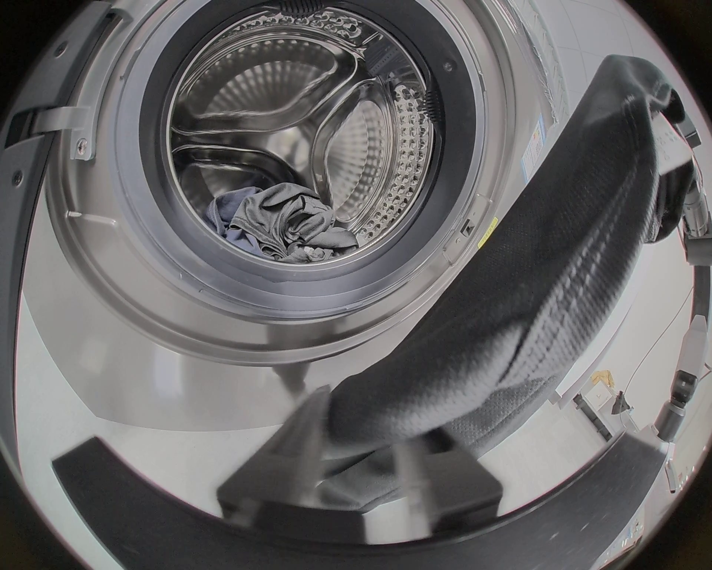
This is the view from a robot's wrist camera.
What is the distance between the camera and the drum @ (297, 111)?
27.5 cm.
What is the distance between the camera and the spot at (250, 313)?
15.7 cm.
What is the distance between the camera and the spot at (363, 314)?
24.1 cm.
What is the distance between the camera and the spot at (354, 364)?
28.4 cm.
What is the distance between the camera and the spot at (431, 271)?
24.9 cm.
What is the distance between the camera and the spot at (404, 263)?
22.2 cm.
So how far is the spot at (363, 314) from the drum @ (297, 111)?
38.0 cm.
